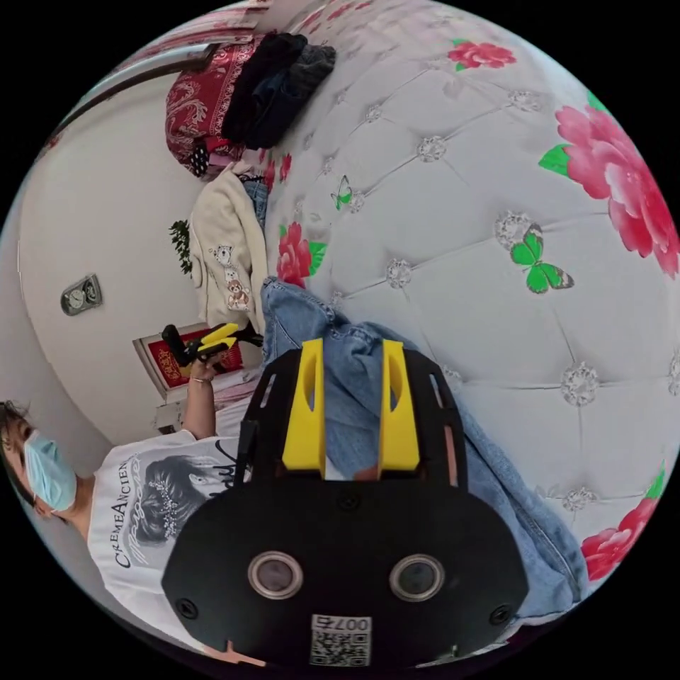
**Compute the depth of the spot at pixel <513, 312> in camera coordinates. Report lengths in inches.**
~5.2 inches.

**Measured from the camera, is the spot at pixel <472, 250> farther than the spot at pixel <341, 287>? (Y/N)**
N.

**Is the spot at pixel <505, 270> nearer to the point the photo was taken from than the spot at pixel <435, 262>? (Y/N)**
Y.

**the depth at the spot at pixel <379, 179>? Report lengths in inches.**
~7.9 inches.

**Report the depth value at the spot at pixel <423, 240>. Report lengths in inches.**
~7.2 inches.

